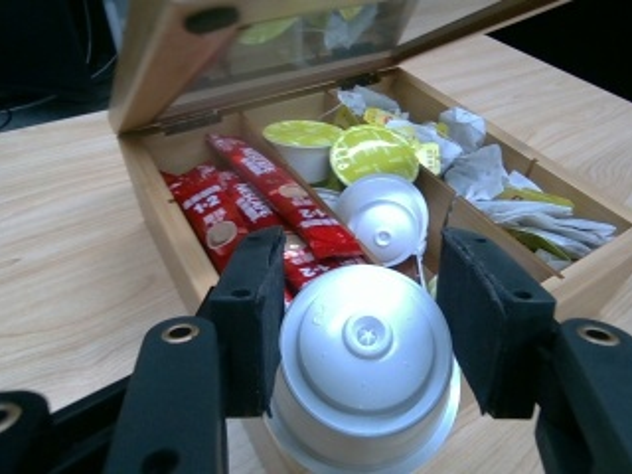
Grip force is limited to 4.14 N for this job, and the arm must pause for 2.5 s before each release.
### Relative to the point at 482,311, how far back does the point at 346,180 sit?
17.4 cm

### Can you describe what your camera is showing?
A black gripper holds a white capsule in front of an open wooden box containing red sachets, more capsules and pale packets, on a light wooden table.

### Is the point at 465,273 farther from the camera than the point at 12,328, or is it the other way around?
the point at 12,328

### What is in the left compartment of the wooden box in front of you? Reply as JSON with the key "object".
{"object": "red sachets"}

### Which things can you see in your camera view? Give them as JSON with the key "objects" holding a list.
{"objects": ["black gripper fingers", "white capsules", "capsules with yellow-green lids", "red sachets", "pale crumpled packets", "open wooden box", "wooden table"]}

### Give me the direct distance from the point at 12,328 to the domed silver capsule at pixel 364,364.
25.5 cm

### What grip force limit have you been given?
My grip force limit is 4.14 N.

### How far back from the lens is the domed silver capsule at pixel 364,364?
8.3 cm

